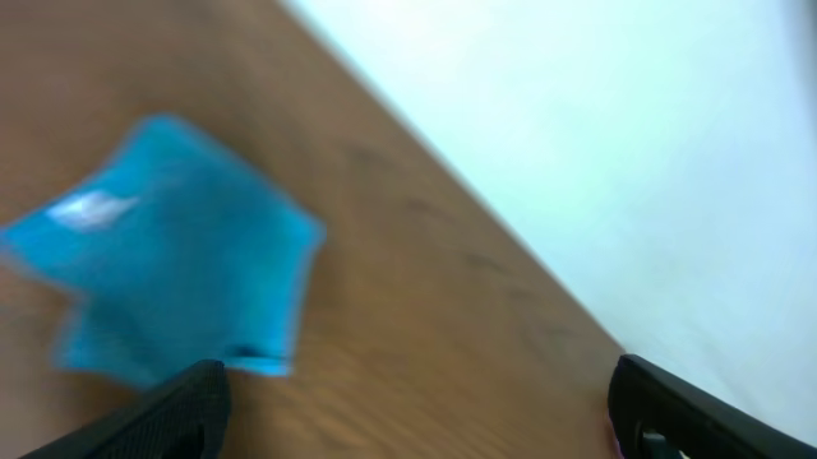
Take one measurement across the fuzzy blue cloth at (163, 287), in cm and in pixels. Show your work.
Actual size ≈ 19.1 cm
Endpoints: (64, 366), (283, 193)
Size in pixels = √((283 − 64)² + (366 − 193)²) = 279 px
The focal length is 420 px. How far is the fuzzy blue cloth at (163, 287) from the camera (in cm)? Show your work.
Distance = focal length × actual size / size in pixels = 420 × 19.1 / 279 = 28.8 cm
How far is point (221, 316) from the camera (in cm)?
29.7
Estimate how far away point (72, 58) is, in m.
0.276
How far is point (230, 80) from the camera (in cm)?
36.2
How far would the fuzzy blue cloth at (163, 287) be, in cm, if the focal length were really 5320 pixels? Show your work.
Distance = focal length × actual size / size in pixels = 5320 × 19.1 / 279 = 364.2 cm
